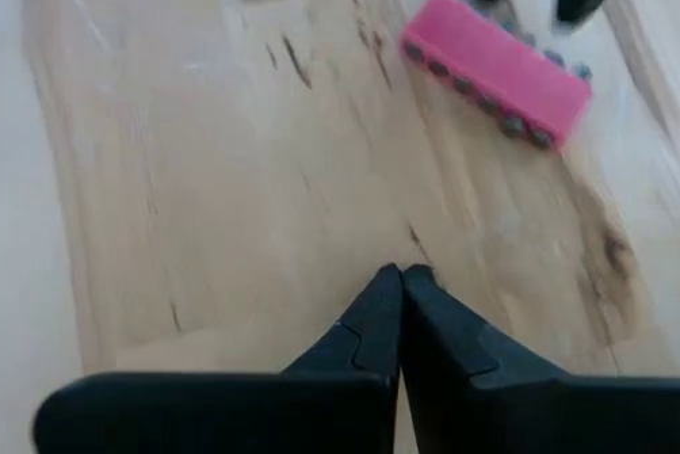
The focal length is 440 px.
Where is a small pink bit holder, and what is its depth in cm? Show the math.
Location: (497, 67)
Opposite edges: (408, 23), (578, 118)
Apparent span = sqrt((578 - 408)**2 + (118 - 23)**2) = 195 px
Actual span ~ 4.8 cm
Distance = focal length * actual span / apparent span = 440 * 4.8 / 195 = 10.8 cm
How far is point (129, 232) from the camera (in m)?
0.105
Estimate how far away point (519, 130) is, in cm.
10.9
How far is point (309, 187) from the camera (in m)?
0.109
